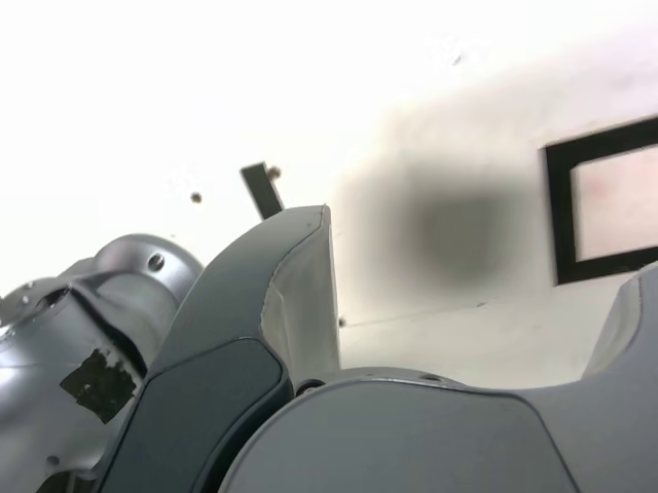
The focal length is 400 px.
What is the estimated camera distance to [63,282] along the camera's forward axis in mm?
237

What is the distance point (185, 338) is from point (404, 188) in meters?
0.22

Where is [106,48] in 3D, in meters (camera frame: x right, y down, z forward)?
(-0.139, -0.125, 0.251)

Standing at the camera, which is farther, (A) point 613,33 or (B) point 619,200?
(B) point 619,200

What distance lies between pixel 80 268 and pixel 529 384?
387 millimetres

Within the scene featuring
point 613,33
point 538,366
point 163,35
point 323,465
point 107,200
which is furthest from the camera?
point 538,366

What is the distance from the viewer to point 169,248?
1.020 ft

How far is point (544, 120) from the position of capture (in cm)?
23.6

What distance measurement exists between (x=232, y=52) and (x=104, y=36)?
0.08 metres

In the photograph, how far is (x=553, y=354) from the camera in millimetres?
318

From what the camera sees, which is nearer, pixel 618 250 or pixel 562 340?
pixel 618 250

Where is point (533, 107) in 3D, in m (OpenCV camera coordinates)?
(0.122, -0.082, 0.234)

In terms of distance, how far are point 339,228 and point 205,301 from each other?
21.1 cm

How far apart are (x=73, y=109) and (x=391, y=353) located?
0.30 meters

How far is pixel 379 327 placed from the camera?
0.33 m

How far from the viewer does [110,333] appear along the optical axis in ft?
0.81

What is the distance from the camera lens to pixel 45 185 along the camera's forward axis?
306 mm

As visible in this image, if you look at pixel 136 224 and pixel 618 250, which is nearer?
pixel 618 250

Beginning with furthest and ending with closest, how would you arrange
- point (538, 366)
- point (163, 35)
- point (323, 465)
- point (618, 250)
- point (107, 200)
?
point (538, 366)
point (107, 200)
point (618, 250)
point (163, 35)
point (323, 465)

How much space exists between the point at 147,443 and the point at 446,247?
253 mm

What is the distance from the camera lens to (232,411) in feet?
0.20

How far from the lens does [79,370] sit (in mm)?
229

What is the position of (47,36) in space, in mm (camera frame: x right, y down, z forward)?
(-176, -134, 252)
